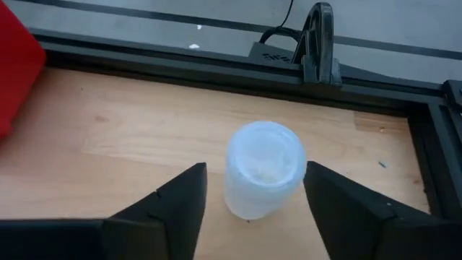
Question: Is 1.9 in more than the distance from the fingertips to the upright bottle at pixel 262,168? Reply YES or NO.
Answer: YES.

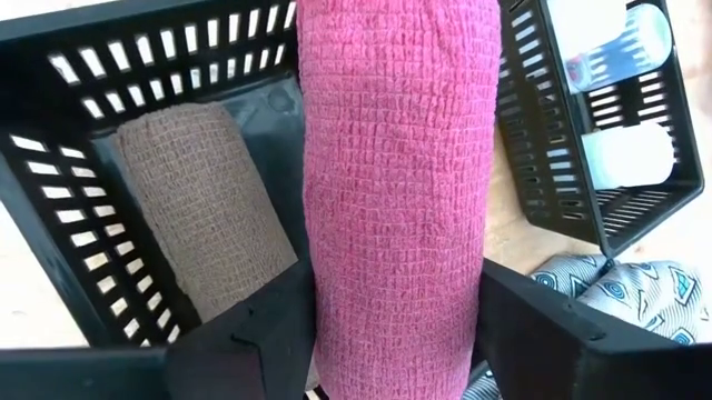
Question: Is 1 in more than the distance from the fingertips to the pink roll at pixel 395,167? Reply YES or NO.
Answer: NO.

